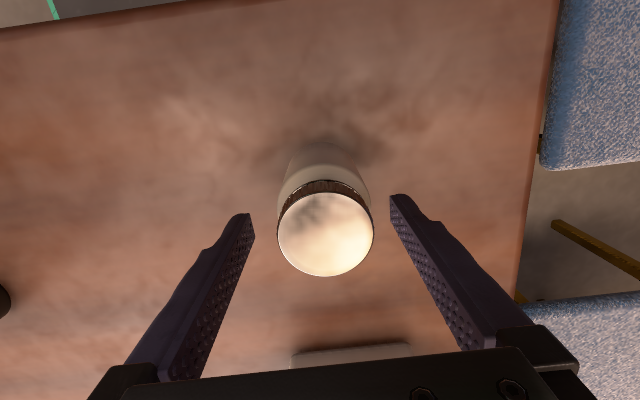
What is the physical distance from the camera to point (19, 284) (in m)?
0.270

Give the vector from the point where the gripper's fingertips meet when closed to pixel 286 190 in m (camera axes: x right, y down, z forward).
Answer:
(-0.019, -0.015, -0.011)

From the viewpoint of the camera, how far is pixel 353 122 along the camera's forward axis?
220mm

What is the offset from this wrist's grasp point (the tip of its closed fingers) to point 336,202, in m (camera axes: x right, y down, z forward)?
(0.007, -0.009, -0.037)

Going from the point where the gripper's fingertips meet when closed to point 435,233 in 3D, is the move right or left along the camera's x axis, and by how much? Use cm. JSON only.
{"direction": "right", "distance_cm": 4.7}

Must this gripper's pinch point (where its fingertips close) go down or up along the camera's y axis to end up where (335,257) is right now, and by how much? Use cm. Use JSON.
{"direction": "down", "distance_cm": 1.9}

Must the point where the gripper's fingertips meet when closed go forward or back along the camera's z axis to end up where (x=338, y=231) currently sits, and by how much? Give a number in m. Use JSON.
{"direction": "back", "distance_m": 0.032}

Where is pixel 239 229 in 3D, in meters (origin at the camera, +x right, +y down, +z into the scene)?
(-0.041, 0.015, 0.146)

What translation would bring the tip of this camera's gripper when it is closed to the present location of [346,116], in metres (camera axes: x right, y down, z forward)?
(0.020, -0.074, 0.050)

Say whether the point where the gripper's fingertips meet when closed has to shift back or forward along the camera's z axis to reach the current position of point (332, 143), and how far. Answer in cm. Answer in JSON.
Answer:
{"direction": "forward", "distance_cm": 5.3}

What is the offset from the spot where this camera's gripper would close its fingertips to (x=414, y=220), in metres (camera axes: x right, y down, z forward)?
(0.043, 0.000, -0.037)

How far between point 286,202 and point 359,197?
0.118 ft

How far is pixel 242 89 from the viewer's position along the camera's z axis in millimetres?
210

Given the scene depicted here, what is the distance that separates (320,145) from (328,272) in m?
0.098

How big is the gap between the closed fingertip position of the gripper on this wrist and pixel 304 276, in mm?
122

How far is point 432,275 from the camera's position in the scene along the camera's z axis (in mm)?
105

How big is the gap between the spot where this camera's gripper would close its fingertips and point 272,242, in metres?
0.103

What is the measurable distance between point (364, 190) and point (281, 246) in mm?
56

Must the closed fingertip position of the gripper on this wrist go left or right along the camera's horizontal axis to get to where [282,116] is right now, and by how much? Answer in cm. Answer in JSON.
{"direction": "left", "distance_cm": 2.9}

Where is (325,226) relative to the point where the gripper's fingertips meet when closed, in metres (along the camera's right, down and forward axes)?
(0.002, 0.003, -0.033)
